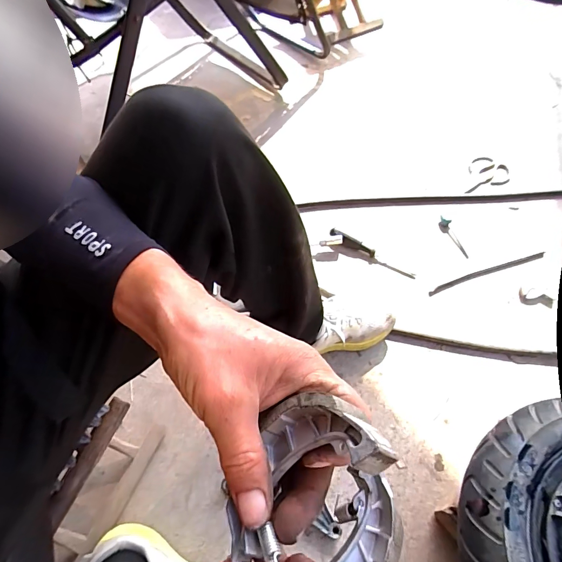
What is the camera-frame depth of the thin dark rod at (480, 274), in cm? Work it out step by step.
Opposite edges: (428, 292), (544, 252)
Actual span across the view ~ 26.9 cm
Span in the image = sqrt((544 - 428)**2 + (292 - 252)**2) = 123 px
Focal length ~ 360 px
Depth = focal length * actual span / span in the image = 360 * 26.9 / 123 = 78.7 cm
